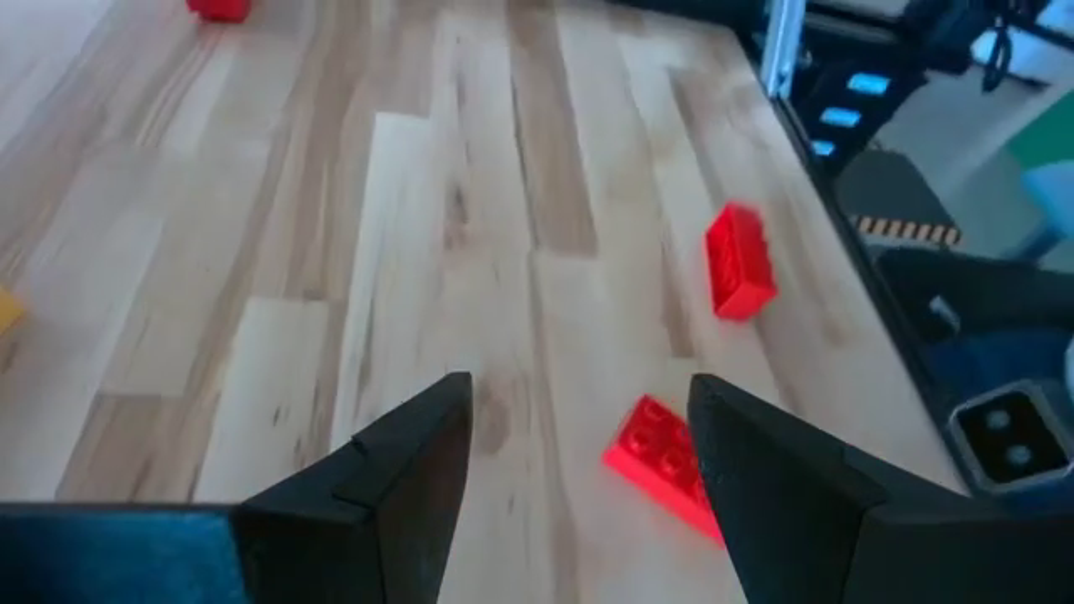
1. Imagine someone sliding the red block seen at <740, 267> over to the yellow block seen at <12, 309>. Right or left, in the image? Format: JSON
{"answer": "left"}
2. Is the measured width of the red block seen at <740, 267> above 67 mm? Format: JSON
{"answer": false}
